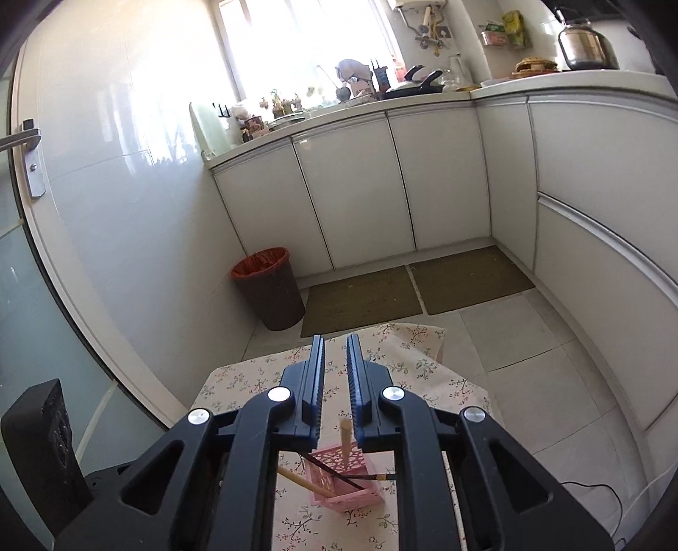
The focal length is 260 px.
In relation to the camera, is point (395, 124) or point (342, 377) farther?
point (395, 124)

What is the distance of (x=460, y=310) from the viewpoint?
2.970 feet

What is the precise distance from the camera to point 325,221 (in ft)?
3.77

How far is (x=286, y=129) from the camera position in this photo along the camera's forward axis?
92.7 centimetres

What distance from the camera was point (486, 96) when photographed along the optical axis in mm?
687

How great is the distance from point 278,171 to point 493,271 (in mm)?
1044

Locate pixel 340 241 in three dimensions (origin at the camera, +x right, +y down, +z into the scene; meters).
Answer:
(0.026, -0.177, 1.202)

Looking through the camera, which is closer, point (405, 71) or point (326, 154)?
point (326, 154)

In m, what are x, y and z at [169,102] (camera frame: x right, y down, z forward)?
(-0.686, -0.736, 0.731)

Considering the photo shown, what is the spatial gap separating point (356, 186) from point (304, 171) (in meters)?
0.23

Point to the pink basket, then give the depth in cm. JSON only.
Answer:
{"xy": [345, 478], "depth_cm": 25.8}

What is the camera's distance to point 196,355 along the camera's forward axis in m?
0.76

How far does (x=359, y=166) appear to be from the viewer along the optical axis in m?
1.01

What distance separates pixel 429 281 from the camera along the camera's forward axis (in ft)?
3.65

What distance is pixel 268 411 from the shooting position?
67 millimetres

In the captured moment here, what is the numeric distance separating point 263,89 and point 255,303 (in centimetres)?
139.2

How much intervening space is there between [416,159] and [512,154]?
16.18 inches

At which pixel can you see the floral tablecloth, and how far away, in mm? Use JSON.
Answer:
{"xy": [420, 373], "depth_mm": 442}

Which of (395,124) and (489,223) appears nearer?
(395,124)
